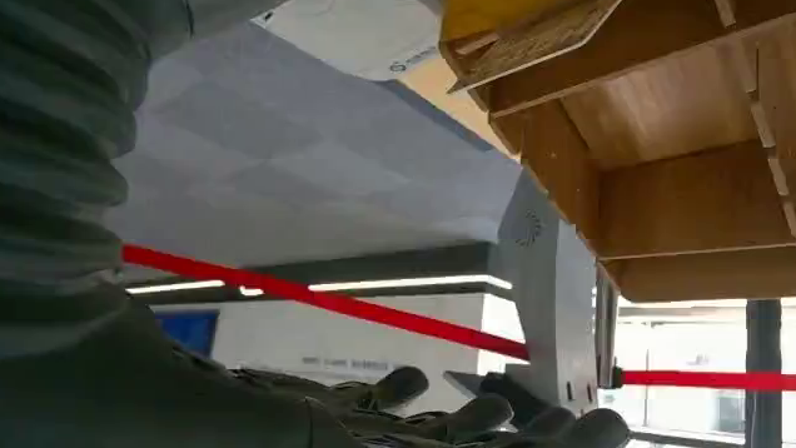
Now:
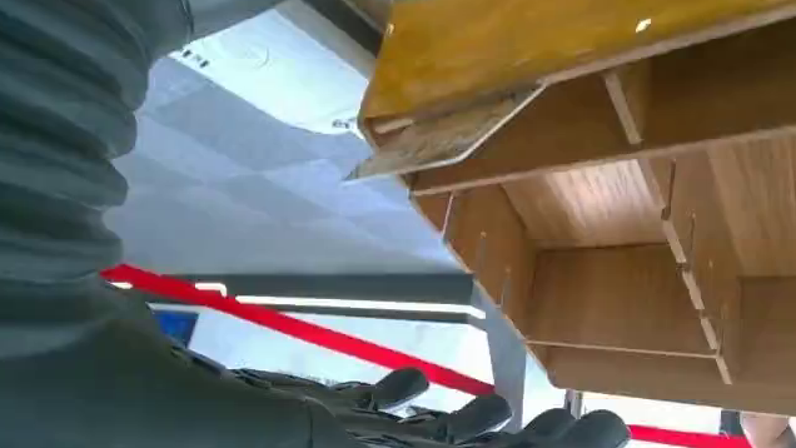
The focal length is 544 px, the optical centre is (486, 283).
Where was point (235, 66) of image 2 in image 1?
[298, 16]
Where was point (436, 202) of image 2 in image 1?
[514, 121]
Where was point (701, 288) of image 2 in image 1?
[785, 173]
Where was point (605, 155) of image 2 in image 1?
[697, 42]
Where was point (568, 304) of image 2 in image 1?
[639, 218]
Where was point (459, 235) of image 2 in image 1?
[534, 156]
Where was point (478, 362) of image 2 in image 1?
[506, 324]
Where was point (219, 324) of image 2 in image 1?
[242, 317]
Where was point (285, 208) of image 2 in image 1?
[296, 194]
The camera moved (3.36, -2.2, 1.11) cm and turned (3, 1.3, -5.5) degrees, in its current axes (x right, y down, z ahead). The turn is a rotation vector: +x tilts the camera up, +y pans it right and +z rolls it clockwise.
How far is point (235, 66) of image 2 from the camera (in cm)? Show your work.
Same point in image 1: (298, 16)
Lens distortion: small
Corrected for the turn = (298, 16) rotated by (-3, -1.3, 5.5) degrees = (314, 32)
Parallax in x = 314 - 235 = 79 px
Pixels from centre = 314 - 486 = -172 px
Depth = (focal length * move right - pixels from centre * move ahead) / parallax = (544 * 3.36 - (-172) * 1.11) / 79 = (1827.84 - (-190.92)) / 79 = 2018.76 / 79 = 25.6 cm
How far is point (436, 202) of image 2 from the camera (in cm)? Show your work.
Same point in image 1: (514, 121)
Lens distortion: small
Corrected for the turn = (514, 121) rotated by (-3, -1.3, 5.5) degrees = (515, 154)
Parallax in x = 515 - 436 = 79 px
Pixels from centre = 515 - 486 = 29 px
Depth = (focal length * move right - pixels from centre * move ahead) / parallax = (544 * 3.36 - 29 * 1.11) / 79 = (1827.84 - 32.19) / 79 = 1795.65 / 79 = 22.7 cm
